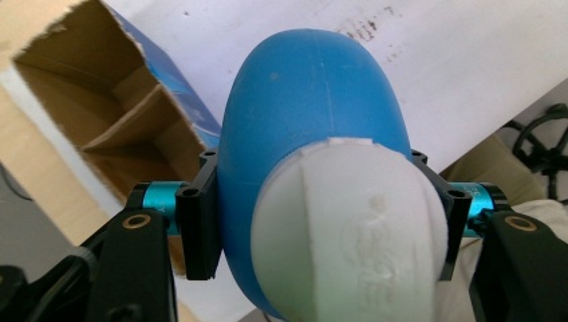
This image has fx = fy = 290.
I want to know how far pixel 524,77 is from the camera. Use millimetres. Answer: Approximately 433 millimetres.
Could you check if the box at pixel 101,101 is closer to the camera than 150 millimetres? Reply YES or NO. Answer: NO
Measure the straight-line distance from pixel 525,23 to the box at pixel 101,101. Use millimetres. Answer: About 604 millimetres, straight-line.
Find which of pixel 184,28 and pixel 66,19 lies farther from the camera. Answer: The more distant is pixel 184,28.
